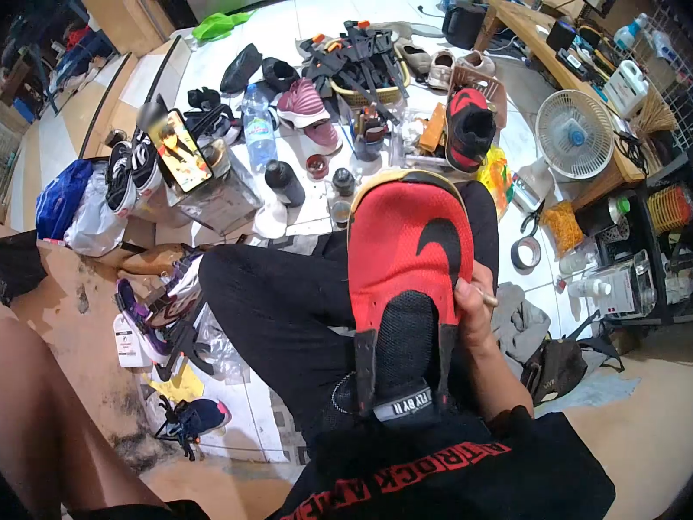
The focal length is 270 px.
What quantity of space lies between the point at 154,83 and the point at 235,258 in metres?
0.924

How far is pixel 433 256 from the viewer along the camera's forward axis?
191 mm

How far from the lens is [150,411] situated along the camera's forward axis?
0.576 metres

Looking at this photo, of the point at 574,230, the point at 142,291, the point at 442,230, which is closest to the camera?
the point at 442,230

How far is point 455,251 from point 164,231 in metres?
0.818

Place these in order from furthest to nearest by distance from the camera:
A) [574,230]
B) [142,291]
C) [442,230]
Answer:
[142,291]
[574,230]
[442,230]

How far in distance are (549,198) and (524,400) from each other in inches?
24.20

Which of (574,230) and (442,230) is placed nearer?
(442,230)

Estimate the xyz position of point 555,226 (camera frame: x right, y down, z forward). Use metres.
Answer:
(0.583, -0.090, 0.567)

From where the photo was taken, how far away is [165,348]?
55.2 cm

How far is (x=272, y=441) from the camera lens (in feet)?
1.835

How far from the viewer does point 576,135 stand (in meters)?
0.381

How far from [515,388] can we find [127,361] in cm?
94.4

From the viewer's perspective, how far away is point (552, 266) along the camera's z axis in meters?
0.605

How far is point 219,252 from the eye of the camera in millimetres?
480

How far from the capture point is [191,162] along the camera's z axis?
41.5cm

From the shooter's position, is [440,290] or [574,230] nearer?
[440,290]

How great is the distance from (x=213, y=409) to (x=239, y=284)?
0.380 metres

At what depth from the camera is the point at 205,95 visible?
662mm

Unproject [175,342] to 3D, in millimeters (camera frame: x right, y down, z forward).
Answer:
(-444, 216, 562)

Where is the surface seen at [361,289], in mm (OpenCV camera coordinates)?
(12, 24, 211)

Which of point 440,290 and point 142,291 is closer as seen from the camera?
point 440,290

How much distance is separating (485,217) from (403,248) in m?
0.312
